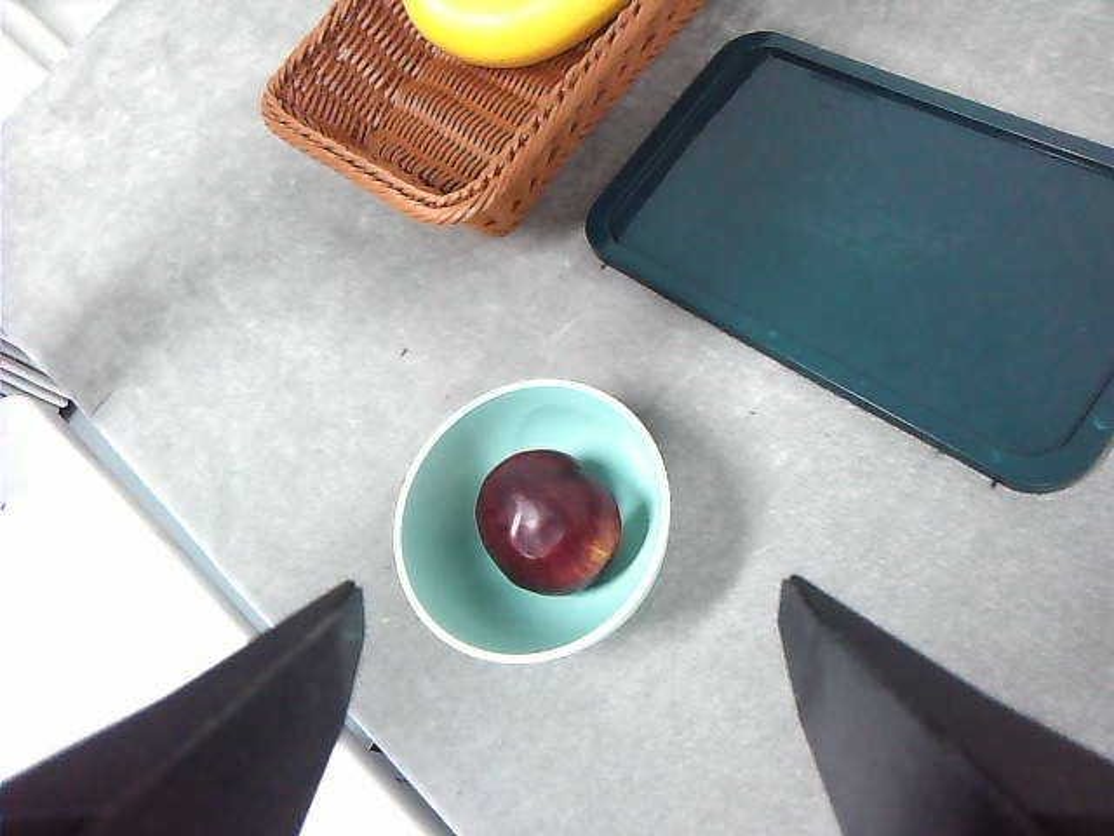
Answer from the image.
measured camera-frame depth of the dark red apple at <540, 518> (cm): 32.0
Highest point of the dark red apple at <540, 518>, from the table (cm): 5.7
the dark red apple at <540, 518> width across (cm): 6.3
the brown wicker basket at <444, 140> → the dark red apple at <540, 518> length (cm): 27.7
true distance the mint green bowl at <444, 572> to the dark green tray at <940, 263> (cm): 26.7
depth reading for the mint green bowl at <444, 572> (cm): 34.3
